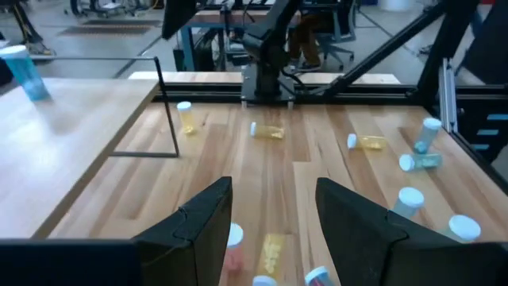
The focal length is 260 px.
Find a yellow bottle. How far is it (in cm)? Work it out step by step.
Pixel: (367, 142)
Edge pixels: (347, 141), (386, 141)
Apparent size = 386 - 347 = 39 px
Actual size ~ 7.3 cm
Depth = focal length * actual size / apparent size = 260 * 7.3 / 39 = 48.7 cm
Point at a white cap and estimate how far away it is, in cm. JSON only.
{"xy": [463, 225], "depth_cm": 27.0}
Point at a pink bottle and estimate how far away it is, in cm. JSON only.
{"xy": [233, 257], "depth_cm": 29.0}
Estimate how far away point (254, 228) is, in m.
0.34
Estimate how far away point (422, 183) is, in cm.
39.8
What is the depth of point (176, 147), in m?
0.44
